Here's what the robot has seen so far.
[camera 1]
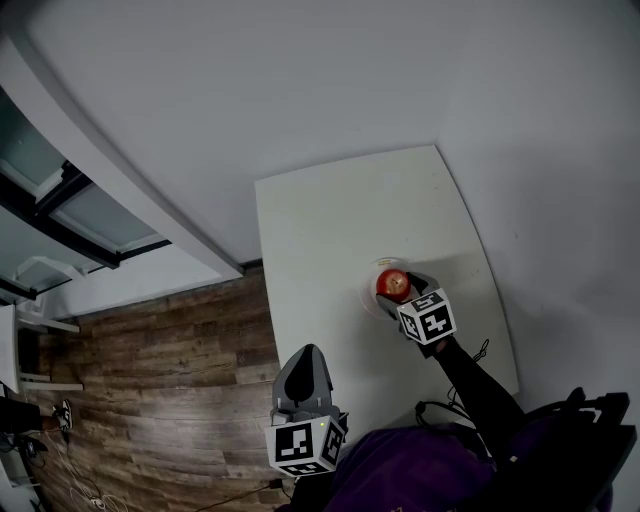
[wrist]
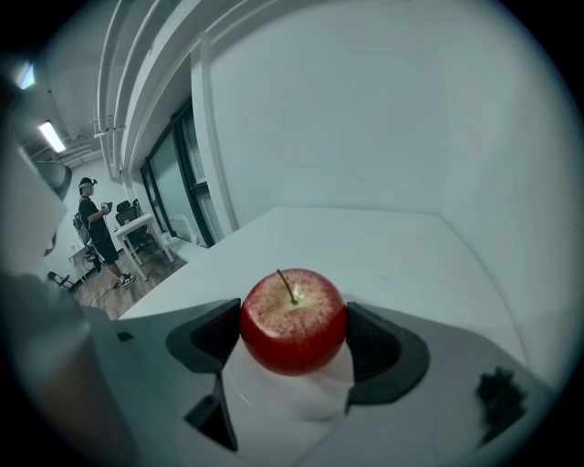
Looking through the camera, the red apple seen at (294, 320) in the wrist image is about 6 centimetres away.
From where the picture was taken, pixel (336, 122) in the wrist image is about 35 centimetres away.
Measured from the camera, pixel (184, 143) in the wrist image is 110 centimetres away.
